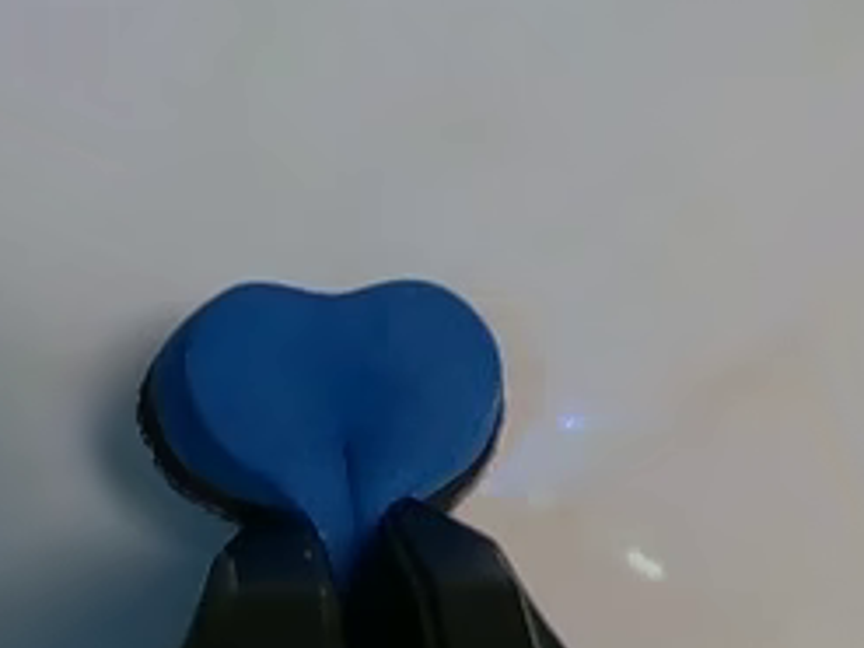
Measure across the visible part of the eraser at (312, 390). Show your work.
True span ≈ 3.3 cm
Edges: (189, 318), (470, 482)
Span in the image = √((470 − 189)² + (482 − 318)²) = 325 px
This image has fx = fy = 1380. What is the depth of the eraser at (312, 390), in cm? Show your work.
Distance from the camera = focal length × true span / span in the image = 1380 × 3.3 / 325 = 14.0 cm
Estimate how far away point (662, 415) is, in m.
0.170
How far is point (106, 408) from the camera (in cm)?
17.5
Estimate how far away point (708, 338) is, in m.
0.171
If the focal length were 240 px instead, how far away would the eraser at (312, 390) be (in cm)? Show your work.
Distance from the camera = focal length × true span / span in the image = 240 × 3.3 / 325 = 2.4 cm
